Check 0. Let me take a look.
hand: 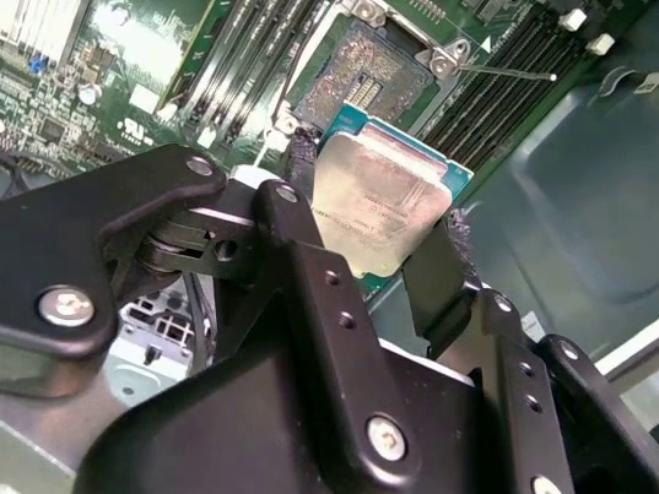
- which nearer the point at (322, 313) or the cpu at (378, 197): point at (322, 313)
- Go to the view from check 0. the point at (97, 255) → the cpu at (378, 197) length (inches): 3.5
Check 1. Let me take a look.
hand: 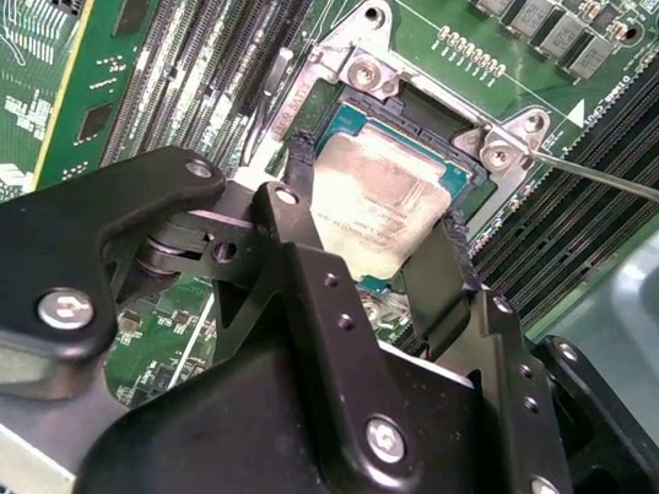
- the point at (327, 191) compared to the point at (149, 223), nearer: point at (149, 223)
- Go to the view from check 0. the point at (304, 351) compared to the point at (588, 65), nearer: point at (304, 351)
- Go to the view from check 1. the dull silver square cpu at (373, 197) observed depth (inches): 5.6
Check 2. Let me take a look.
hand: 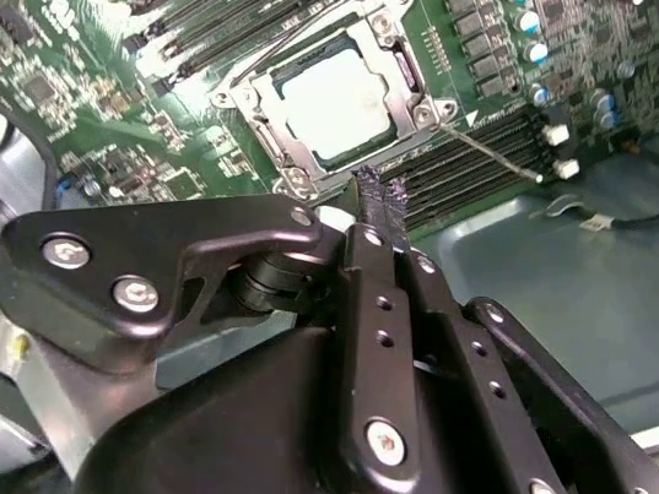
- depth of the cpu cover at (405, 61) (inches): 8.6
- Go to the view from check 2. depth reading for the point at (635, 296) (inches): 7.3
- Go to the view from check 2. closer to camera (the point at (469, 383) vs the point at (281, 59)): point at (469, 383)
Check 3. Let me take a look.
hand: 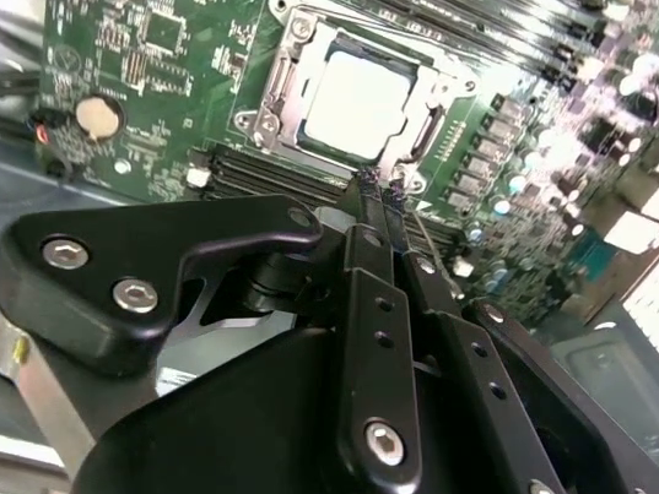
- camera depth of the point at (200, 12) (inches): 8.3
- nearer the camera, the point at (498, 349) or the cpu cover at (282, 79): point at (498, 349)
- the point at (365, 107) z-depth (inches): 8.8
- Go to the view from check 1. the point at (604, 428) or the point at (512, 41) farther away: point at (512, 41)
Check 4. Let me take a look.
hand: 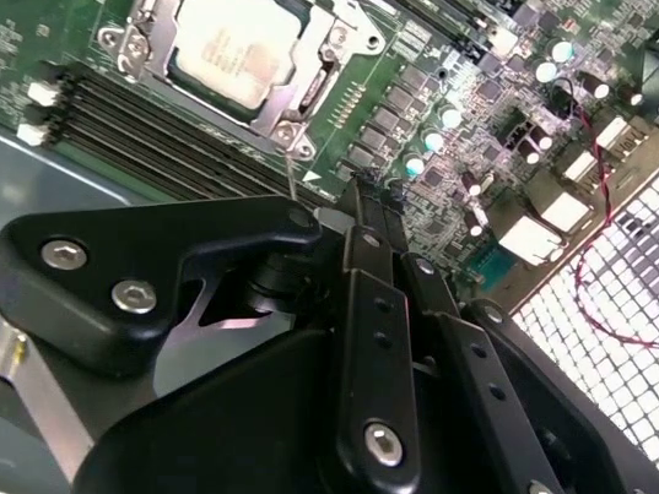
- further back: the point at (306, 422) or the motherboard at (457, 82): motherboard at (457, 82)
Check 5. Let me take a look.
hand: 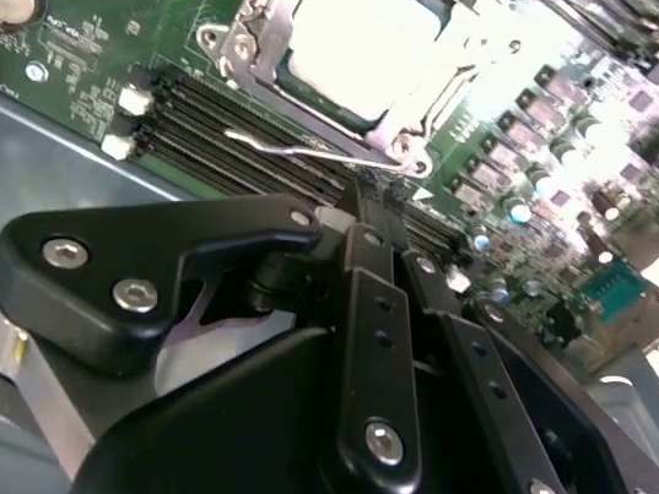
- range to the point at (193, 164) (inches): 7.8
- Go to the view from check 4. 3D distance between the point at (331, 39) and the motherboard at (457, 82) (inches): 2.2
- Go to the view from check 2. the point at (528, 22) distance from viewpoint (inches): 8.1
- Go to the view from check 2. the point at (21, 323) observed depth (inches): 2.7
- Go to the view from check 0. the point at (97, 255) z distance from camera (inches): 2.8
